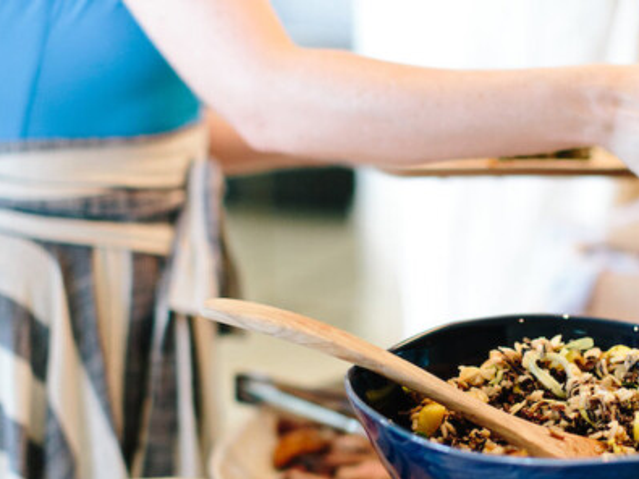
- At what distance from the camera does point (591, 413) appear, in cm? Roughly is fine.
- 96 cm
- Depth estimate for the wooden serving spoon, please. Report lengths in cm. Roughly is fine.
- 92 cm
- I'd like to know the distance between the wooden serving spoon at (400, 376) and point (591, 413). Report lengths in cm. Roughly is fine.
- 13 cm
- What is the distance between the camera and point (34, 222), in cm? Roughly is fine.
- 132 cm
- How far from the camera would you say point (175, 0) is, in cm? Roughly is fine.
- 113 cm
